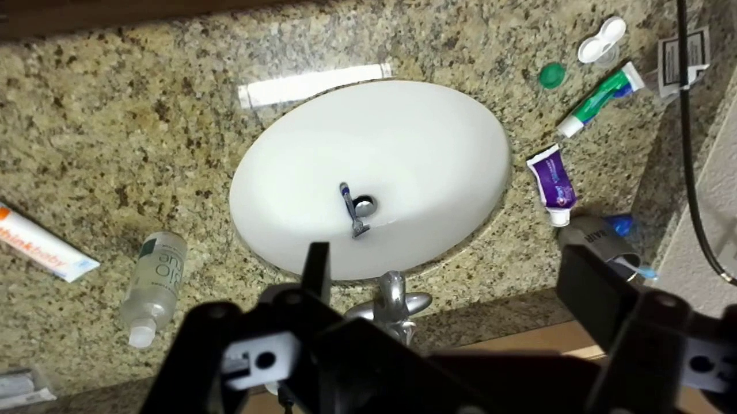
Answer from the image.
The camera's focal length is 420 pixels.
* **required jaw opening for the purple toothpaste (cm):** 4.8
